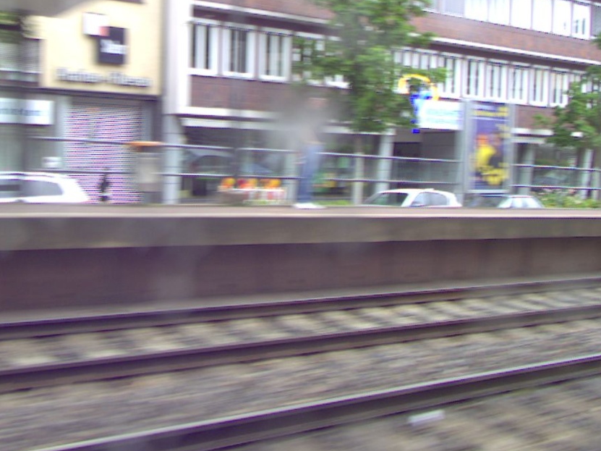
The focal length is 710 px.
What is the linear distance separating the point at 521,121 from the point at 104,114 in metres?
18.1

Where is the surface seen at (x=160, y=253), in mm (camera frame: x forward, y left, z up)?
(8959, 1793, -341)

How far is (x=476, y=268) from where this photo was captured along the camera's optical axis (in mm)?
13173

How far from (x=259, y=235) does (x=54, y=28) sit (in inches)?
508

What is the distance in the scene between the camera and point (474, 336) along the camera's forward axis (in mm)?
7451

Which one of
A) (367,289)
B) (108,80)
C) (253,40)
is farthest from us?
(253,40)

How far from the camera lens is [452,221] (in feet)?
38.0

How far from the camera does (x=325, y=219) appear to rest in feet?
32.3

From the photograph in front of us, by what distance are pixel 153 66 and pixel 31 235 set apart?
15.6 m

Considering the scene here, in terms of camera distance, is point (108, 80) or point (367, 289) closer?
point (367, 289)

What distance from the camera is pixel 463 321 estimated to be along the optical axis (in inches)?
321

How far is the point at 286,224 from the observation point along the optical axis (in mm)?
9435

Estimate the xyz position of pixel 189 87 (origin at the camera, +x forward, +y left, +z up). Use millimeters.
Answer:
(22571, 3588, 4281)

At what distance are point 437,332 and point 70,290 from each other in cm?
409

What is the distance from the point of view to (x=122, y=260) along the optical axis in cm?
862

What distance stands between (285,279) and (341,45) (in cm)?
1591

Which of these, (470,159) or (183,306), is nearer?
(183,306)

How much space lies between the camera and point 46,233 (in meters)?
7.24

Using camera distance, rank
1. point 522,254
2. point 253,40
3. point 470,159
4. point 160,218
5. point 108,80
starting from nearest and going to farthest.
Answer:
point 160,218
point 522,254
point 470,159
point 108,80
point 253,40

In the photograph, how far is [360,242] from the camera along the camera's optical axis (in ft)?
37.2

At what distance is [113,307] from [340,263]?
4646mm

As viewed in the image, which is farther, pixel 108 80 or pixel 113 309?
pixel 108 80

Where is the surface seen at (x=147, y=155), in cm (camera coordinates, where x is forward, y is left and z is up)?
(1021, 224, 99)
